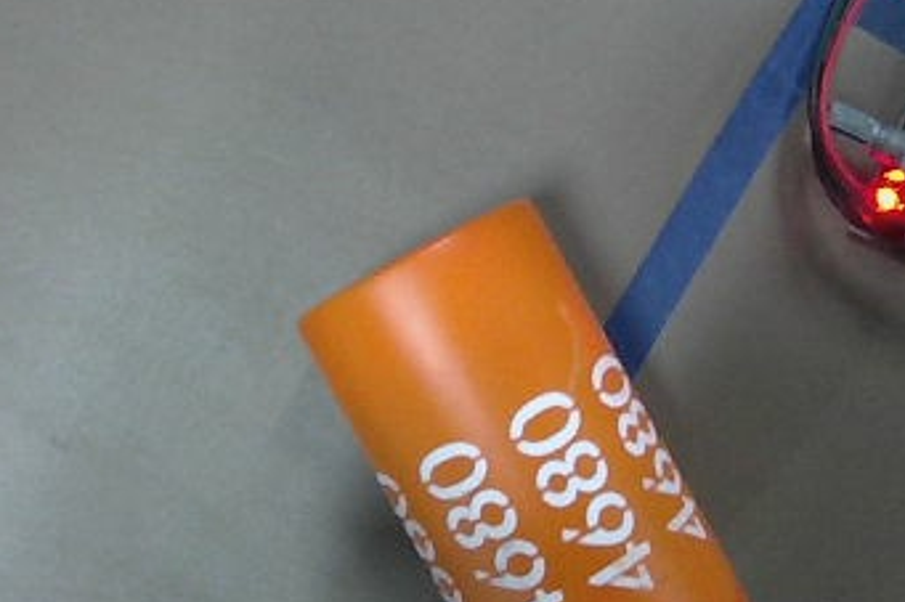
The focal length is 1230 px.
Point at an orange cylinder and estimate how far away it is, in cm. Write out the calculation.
Position in the image: (529, 478)
Edges: (411, 543), (646, 414)
Size in the image = sqrt((646 - 411)**2 + (543 - 414)**2) = 268 px
Real size ~ 4.4 cm
Distance = focal length * real size / size in the image = 1230 * 4.4 / 268 = 20.2 cm
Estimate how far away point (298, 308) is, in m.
0.236
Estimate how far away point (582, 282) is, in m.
0.236
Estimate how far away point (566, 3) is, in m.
0.234
